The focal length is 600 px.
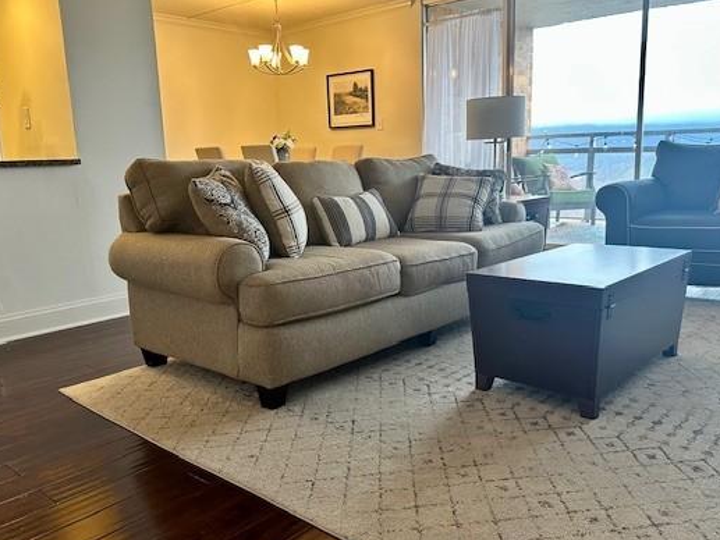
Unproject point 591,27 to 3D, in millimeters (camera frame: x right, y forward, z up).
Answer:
(2076, 5411, 2179)

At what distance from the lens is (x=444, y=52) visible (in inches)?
238

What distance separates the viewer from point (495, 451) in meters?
1.86

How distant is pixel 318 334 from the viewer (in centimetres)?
234

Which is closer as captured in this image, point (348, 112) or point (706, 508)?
point (706, 508)

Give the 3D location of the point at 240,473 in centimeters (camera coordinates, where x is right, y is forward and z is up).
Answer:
(-36, 179, -61)

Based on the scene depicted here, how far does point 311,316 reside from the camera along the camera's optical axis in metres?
2.31

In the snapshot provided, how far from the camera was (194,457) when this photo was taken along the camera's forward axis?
75.4 inches

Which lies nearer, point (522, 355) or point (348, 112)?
point (522, 355)

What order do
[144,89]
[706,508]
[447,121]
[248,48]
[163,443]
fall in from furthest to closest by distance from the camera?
[248,48], [447,121], [144,89], [163,443], [706,508]

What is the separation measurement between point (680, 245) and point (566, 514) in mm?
2752

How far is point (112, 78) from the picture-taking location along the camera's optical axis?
153 inches

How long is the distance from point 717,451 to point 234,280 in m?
1.69

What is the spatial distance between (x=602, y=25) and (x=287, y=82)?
3.85m

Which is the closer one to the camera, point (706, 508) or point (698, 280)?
point (706, 508)

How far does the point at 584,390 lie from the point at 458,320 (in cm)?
115

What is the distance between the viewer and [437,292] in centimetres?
292

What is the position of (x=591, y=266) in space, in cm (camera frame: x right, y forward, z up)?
(92, 237, 1)

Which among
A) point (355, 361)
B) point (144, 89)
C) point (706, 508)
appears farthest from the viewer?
point (144, 89)

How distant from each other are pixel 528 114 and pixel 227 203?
13.8 ft

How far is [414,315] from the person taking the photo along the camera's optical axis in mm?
2788

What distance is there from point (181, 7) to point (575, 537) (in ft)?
20.8

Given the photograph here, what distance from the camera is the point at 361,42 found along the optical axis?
22.0 ft
